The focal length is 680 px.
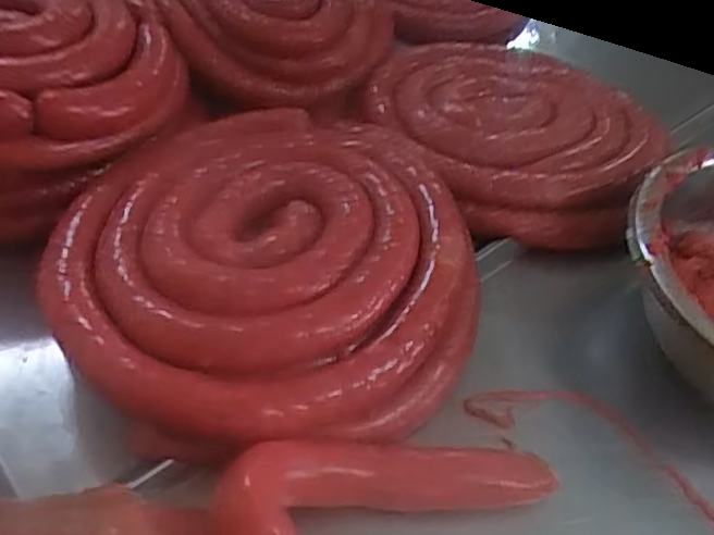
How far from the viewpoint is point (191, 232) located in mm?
510

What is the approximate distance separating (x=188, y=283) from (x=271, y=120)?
0.227 meters

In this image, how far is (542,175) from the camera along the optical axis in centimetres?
64.5

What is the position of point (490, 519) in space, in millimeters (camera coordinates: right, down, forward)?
(90, 171, 463)

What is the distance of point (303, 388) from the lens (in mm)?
464

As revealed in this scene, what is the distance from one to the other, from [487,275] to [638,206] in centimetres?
14.4

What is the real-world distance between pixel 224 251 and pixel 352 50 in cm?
34.4

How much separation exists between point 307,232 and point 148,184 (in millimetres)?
142

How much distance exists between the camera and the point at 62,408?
1.673 ft

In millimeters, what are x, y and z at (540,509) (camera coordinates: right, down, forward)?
(127, 167, 472)

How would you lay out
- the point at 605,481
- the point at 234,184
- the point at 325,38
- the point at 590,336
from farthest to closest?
the point at 325,38, the point at 590,336, the point at 234,184, the point at 605,481

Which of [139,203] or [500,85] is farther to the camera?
[500,85]

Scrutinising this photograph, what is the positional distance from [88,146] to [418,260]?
299 mm

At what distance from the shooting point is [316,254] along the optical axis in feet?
1.675

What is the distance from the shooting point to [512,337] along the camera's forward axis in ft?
2.115

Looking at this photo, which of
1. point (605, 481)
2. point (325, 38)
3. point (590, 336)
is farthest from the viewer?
point (325, 38)

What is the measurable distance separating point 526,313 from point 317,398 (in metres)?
0.259

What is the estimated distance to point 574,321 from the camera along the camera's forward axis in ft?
2.126

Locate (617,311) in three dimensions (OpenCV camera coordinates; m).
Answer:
(0.246, 0.042, 0.645)

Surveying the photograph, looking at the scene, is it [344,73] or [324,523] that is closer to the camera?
[324,523]

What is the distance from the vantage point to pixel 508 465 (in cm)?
47.6

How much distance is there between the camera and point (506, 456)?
0.479 m

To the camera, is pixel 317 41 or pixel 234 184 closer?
pixel 234 184
